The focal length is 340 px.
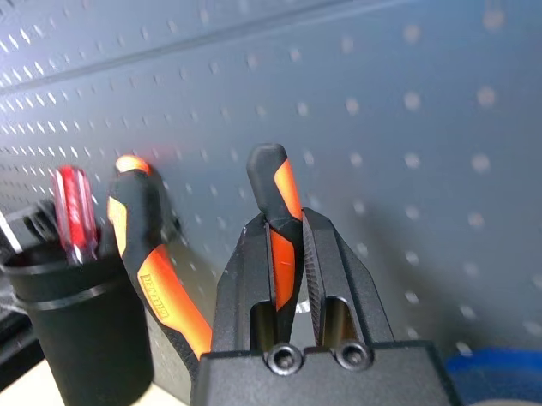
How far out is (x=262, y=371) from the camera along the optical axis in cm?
6.1

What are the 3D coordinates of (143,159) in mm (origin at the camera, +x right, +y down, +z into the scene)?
(-94, -32, 248)

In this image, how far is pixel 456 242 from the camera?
0.150 meters

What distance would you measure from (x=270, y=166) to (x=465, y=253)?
10.0cm

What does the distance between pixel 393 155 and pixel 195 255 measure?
0.177 m

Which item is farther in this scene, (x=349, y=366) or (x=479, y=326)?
(x=479, y=326)

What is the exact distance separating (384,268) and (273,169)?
95mm

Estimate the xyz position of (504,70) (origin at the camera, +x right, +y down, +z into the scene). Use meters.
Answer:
(0.078, -0.044, 0.112)

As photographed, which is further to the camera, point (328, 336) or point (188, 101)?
point (188, 101)

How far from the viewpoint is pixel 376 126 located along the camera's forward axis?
147 mm

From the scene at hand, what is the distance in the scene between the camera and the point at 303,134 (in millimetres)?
166

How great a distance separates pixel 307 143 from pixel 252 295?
10.0cm

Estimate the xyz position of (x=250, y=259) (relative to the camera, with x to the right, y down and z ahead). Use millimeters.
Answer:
(-6, 16, 97)

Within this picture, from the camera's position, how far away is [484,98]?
119 mm

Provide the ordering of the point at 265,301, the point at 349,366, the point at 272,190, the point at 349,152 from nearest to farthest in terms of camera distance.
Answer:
the point at 349,366, the point at 265,301, the point at 272,190, the point at 349,152

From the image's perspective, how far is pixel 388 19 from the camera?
0.404 feet

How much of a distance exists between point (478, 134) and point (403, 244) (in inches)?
2.39

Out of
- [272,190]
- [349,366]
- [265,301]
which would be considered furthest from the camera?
[272,190]

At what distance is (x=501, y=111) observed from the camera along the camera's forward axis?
4.67 inches

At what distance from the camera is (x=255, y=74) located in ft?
0.544

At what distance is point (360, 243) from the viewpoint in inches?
6.88

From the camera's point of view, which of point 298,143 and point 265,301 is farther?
point 298,143

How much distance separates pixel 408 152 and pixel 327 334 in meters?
0.090
